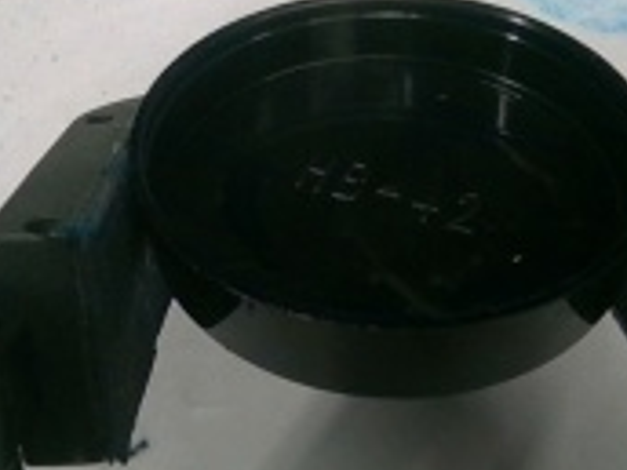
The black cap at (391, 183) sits 10 cm from the camera.
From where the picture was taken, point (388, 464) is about 12 cm away.
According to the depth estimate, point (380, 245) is 10 cm from the camera.
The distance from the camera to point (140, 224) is 9 cm.
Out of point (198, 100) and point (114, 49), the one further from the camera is point (114, 49).
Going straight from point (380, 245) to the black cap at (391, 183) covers 1 cm.
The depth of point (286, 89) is 11 cm.
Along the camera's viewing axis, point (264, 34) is 11 cm out.
